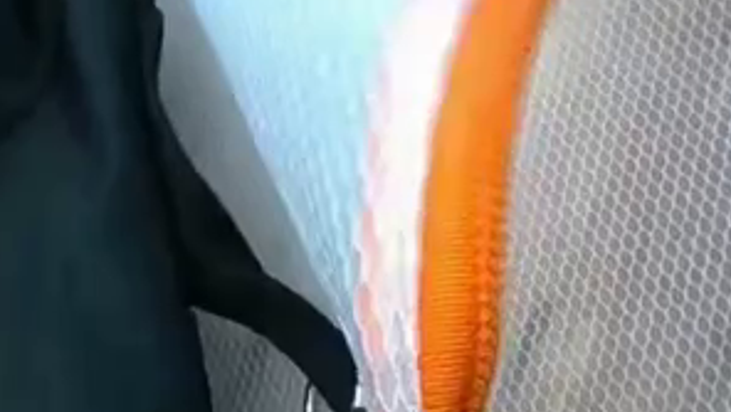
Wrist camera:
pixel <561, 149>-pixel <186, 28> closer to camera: Pixel <561, 149>.
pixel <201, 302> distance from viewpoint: 0.208 m.
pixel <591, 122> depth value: 0.228 m.
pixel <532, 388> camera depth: 0.205 m.
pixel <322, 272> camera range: 0.229 m.
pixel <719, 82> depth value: 0.222 m.
